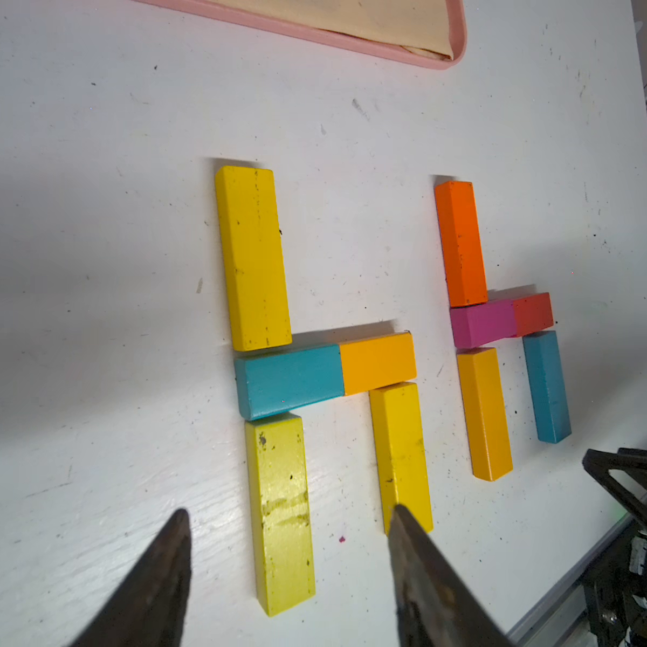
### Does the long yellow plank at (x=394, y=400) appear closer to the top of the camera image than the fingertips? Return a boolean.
true

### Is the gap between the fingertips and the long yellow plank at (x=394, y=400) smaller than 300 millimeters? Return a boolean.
true

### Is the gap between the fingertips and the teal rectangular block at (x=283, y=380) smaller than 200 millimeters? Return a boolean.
true

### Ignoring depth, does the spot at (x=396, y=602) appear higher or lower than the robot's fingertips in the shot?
lower

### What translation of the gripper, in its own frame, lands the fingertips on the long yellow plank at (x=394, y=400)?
right: 69 millimeters, down: 60 millimeters and forward: 120 millimeters

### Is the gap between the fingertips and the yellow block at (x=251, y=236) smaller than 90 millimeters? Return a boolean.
false

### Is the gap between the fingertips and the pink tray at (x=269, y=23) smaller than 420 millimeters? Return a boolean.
true

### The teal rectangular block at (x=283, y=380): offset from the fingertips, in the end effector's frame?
left: 1 millimeter, down: 27 millimeters and forward: 95 millimeters

